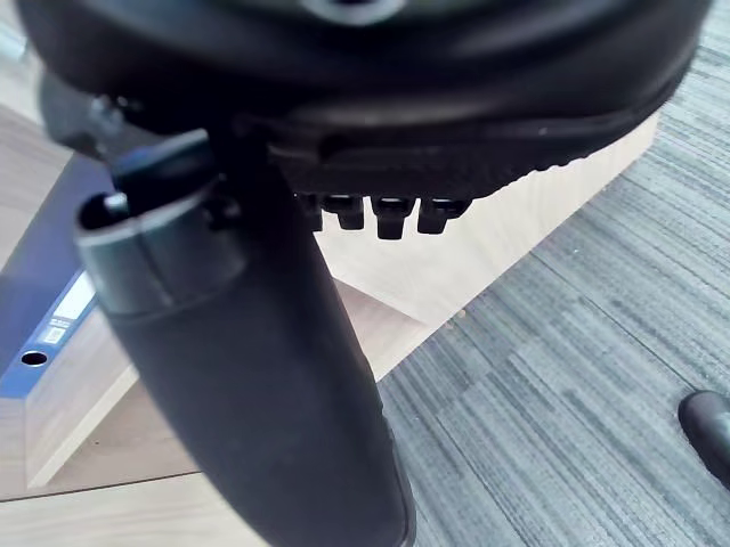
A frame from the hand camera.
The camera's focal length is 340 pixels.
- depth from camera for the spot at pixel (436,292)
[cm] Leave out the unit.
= 60.9
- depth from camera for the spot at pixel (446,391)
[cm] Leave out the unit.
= 63.0
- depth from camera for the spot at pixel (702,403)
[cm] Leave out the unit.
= 45.1
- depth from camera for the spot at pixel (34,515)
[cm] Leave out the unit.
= 37.8
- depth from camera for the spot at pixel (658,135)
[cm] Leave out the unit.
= 57.3
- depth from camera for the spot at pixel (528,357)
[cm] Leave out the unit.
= 57.8
